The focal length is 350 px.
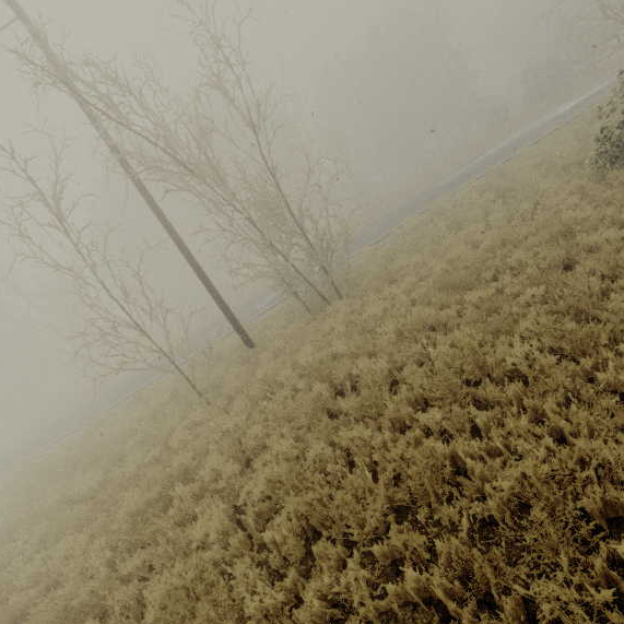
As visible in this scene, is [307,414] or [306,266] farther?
[306,266]

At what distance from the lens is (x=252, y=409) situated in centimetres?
833

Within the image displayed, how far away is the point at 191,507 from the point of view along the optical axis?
20.2 feet

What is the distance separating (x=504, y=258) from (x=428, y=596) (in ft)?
23.5

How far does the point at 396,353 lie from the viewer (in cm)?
685

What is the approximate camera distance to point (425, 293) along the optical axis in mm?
8329

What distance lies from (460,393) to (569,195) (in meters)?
7.94

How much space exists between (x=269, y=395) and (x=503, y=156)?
18899mm

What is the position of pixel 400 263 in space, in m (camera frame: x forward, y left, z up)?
(11.50, -2.89, 1.55)

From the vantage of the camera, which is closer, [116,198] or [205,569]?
[205,569]

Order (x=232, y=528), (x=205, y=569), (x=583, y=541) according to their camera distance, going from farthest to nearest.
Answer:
(x=232, y=528), (x=205, y=569), (x=583, y=541)

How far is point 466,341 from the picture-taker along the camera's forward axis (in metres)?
5.41

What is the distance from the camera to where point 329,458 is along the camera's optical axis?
5427 millimetres

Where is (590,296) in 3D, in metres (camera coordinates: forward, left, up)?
(5.58, -4.41, 0.23)

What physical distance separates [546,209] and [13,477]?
22.7m

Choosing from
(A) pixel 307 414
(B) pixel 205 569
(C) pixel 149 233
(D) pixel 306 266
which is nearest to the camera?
(B) pixel 205 569

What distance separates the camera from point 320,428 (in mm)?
5886

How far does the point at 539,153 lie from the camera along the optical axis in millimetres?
15217

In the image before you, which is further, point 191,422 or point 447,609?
point 191,422
